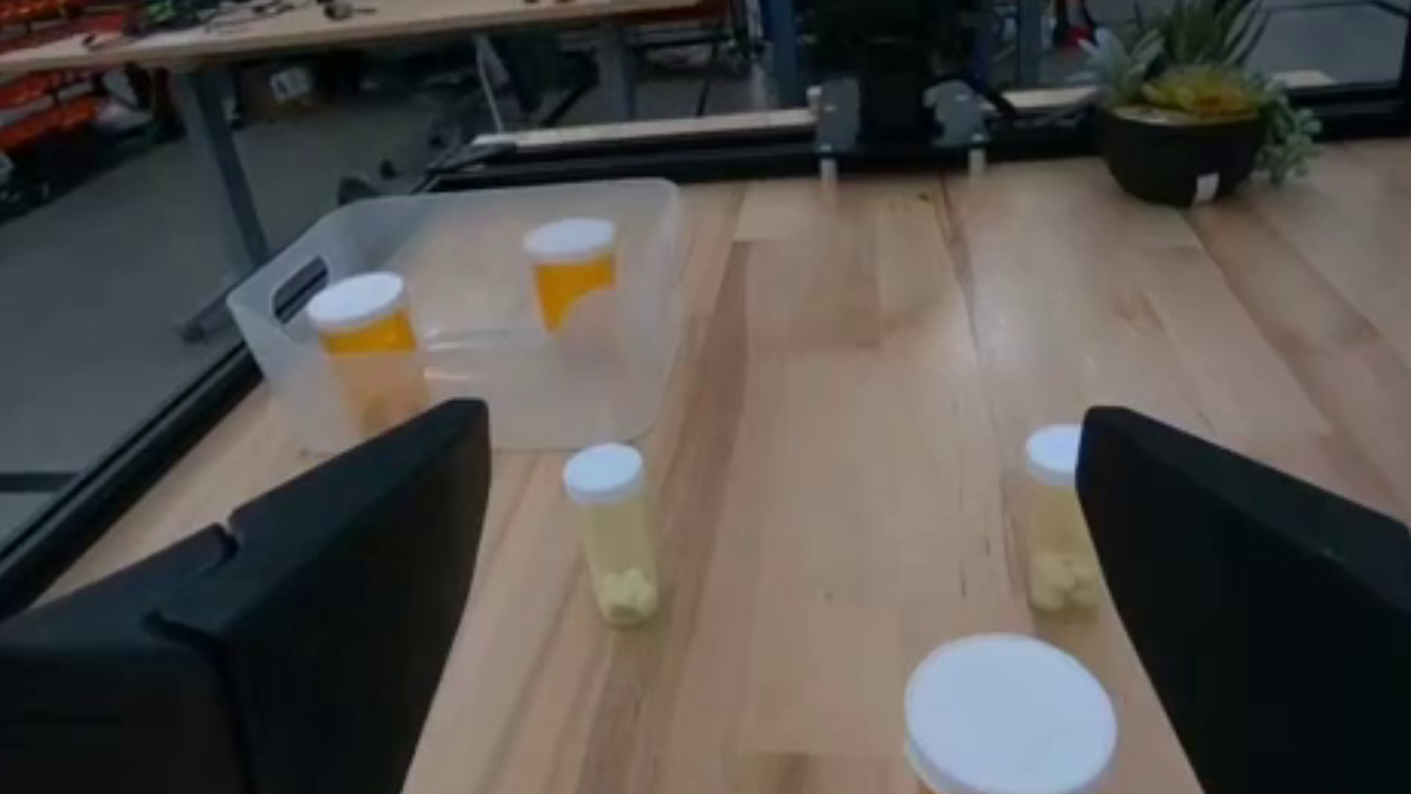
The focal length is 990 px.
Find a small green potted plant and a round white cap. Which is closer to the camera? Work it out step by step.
Small green potted plant: pixel (1201, 123), depth ~ 57.9 cm
Round white cap: pixel (603, 471), depth ~ 32.7 cm
Depths: 32.7 < 57.9
Closer to the camera: round white cap
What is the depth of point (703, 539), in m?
0.384
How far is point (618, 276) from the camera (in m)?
0.528
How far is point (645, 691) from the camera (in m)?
0.319
